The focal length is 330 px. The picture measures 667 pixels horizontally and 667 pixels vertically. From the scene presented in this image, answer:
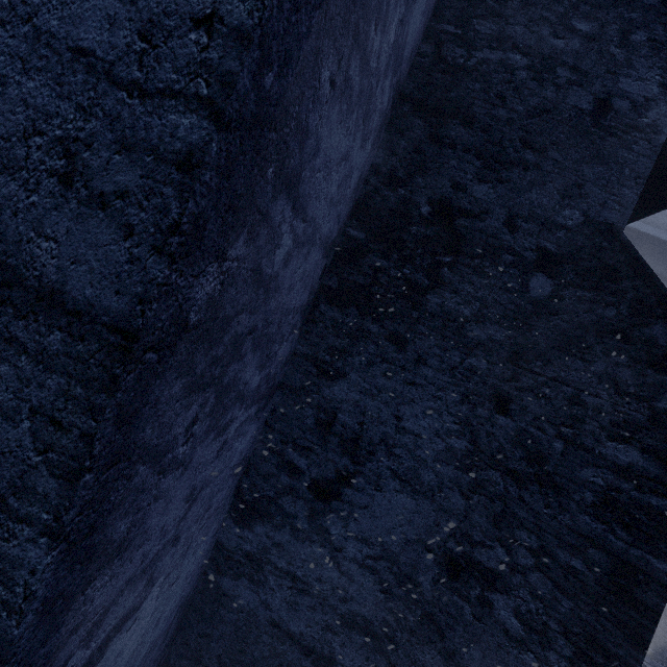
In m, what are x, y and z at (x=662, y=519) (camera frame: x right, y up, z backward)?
(2.24, -1.27, -2.27)

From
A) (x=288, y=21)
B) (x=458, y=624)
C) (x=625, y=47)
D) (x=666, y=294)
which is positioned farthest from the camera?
(x=625, y=47)

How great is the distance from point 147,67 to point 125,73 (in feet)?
0.21

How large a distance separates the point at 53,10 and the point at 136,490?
5.07 ft

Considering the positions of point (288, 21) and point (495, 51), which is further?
point (495, 51)

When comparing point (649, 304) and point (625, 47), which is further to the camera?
point (625, 47)

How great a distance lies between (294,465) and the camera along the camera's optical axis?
3.33 metres

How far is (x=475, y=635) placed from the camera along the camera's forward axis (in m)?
2.77

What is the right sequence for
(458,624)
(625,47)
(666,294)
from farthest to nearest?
(625,47) > (458,624) > (666,294)

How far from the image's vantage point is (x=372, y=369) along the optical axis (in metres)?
3.27

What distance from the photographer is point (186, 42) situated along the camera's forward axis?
91 cm

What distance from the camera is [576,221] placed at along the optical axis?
3.09 meters

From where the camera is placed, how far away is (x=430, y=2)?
2947mm

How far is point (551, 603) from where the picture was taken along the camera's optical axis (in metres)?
2.54

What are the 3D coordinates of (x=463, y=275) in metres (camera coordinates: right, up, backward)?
(1.24, 0.55, -3.20)

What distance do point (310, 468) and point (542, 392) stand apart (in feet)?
7.40

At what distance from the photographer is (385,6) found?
181cm

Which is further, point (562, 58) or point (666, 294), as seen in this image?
point (562, 58)

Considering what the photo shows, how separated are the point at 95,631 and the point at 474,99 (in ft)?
15.2

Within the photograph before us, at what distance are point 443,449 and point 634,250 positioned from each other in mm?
2332

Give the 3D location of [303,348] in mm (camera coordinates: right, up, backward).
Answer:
(-297, -151, -3338)

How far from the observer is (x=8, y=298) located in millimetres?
945

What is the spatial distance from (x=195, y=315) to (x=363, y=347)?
7.39ft
